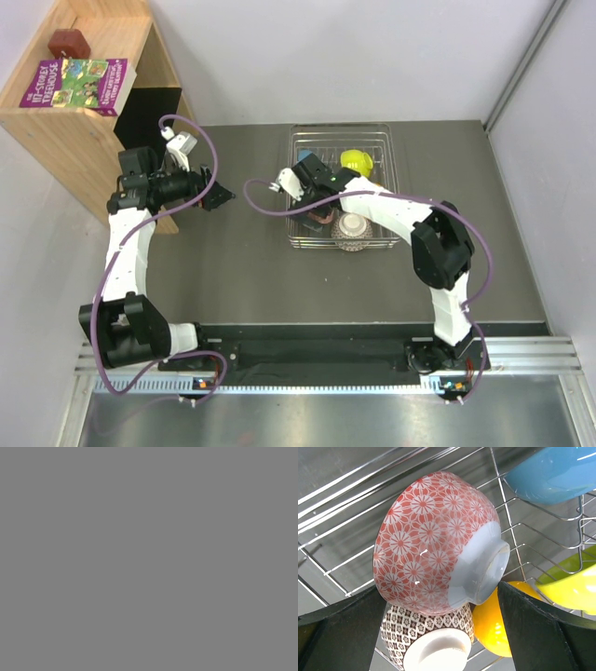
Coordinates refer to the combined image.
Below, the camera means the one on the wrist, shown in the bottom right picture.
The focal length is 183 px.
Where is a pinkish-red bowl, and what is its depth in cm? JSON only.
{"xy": [433, 540], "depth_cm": 10.4}
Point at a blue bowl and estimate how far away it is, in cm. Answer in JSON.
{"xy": [549, 471], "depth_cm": 13.3}
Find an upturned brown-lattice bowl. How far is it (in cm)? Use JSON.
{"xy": [429, 634], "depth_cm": 17.3}
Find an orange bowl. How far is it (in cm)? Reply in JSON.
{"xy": [498, 629], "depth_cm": 21.6}
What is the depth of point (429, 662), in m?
0.180
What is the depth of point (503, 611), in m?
0.135
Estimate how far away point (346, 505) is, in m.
0.173
